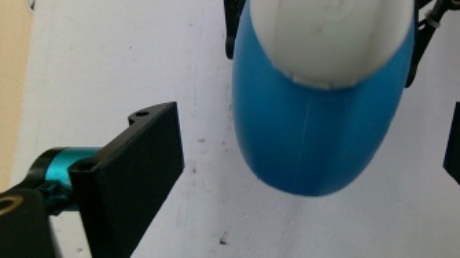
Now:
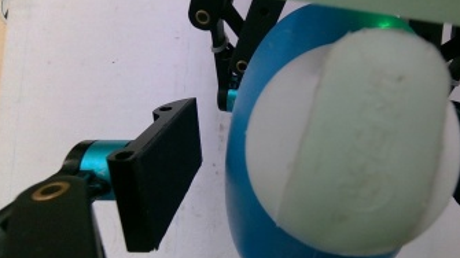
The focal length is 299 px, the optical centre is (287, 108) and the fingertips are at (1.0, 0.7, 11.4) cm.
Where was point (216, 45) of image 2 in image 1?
out of view
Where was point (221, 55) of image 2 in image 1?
[230, 3]
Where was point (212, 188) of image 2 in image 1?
[221, 166]
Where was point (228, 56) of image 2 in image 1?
[235, 5]
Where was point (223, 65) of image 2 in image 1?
[231, 12]
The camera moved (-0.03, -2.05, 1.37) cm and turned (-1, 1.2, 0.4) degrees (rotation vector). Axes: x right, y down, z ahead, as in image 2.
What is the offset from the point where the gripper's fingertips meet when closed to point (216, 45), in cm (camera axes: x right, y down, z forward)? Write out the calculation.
In image 1: out of view, so can't triangulate
Estimated depth ~ 9.8 cm
Right of the camera = (x - centre x) * depth / focal length = (216 - 287) * 9.8 / 299 = -2.3 cm
Down from the camera = (y - centre y) * depth / focal length = (45 - 108) * 9.8 / 299 = -2.1 cm
From the fingertips = (right, down, depth) - fingertips = (-2.3, -2.1, 9.8) - (1.0, 0.7, 11.4) = (-3.3, -2.8, -1.6) cm
Would closing now pinch that exact spot? no
